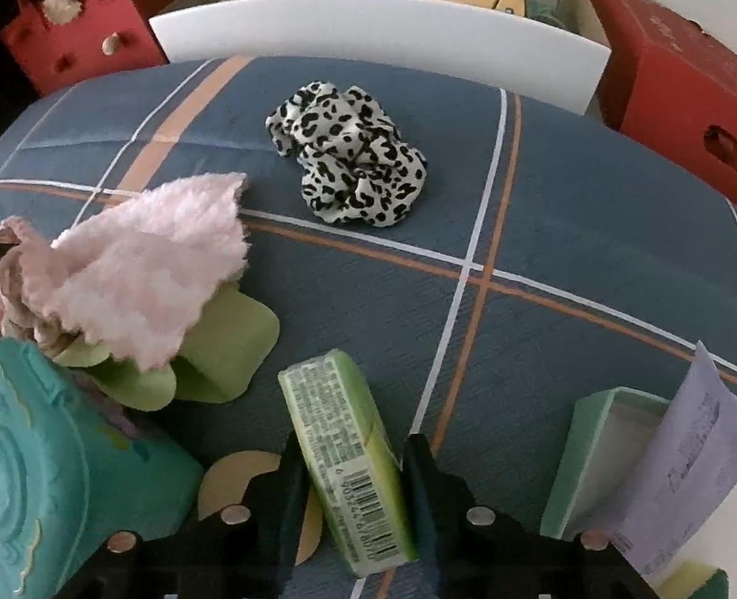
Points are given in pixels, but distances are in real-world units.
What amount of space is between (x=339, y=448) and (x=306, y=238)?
10.6 cm

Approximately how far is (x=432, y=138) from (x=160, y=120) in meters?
0.186

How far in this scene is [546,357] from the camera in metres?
0.146

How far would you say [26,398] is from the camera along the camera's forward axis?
69 millimetres

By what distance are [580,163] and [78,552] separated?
28.1 centimetres

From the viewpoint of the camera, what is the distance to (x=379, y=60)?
262mm

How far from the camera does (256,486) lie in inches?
3.39

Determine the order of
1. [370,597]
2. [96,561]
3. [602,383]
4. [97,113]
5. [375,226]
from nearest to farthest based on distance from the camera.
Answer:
[96,561] → [370,597] → [602,383] → [375,226] → [97,113]

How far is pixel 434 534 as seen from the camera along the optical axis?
70 mm

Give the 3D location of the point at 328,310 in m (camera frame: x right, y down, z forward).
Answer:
(-0.017, 0.005, 0.159)

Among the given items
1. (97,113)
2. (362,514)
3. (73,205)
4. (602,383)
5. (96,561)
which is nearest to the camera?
(96,561)

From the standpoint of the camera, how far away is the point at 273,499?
8.0cm

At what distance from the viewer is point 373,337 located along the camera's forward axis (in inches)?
6.03

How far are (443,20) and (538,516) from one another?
304 mm

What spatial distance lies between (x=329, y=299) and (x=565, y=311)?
104 mm

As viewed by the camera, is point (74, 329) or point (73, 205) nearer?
point (74, 329)

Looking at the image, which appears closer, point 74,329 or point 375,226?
point 74,329

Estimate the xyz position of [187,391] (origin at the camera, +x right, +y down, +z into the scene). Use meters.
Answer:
(-0.075, 0.037, 0.142)

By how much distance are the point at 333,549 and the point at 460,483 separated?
0.220 feet

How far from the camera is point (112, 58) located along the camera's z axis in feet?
1.003

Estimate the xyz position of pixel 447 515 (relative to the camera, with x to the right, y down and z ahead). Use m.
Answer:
(0.019, 0.048, 0.076)

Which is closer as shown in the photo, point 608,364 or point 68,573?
point 68,573

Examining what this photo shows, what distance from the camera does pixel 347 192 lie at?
0.532ft
